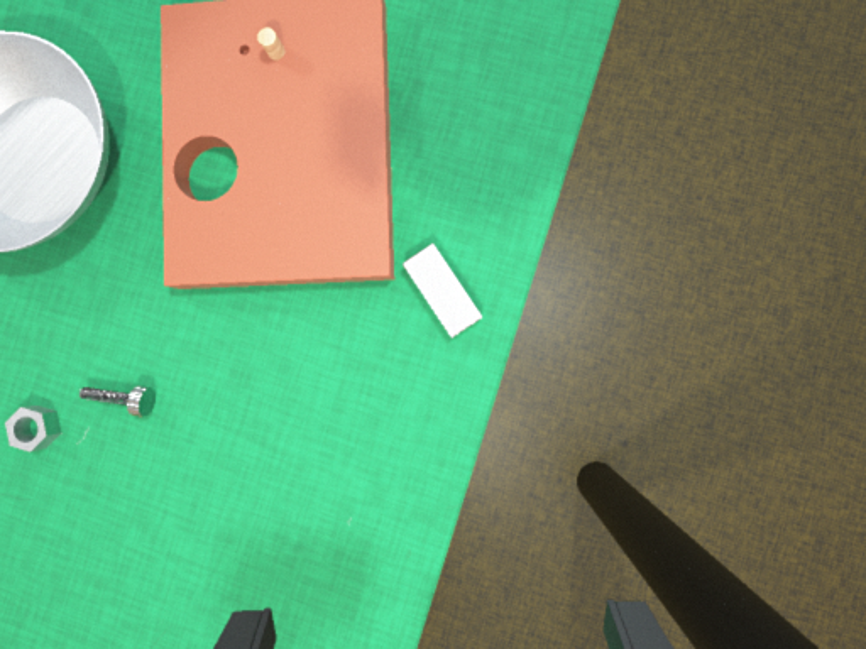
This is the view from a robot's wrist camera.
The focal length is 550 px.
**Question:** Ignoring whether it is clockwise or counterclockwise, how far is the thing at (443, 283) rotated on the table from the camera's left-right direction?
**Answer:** Approx. 57°.

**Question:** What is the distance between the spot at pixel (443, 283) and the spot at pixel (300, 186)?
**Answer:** Approx. 11cm.

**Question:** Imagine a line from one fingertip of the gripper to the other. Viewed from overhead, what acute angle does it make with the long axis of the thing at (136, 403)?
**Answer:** Approx. 9°.

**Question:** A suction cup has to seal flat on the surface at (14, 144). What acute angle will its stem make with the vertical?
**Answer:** Approx. 0°.

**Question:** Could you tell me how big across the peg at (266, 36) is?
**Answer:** Approx. 1cm.

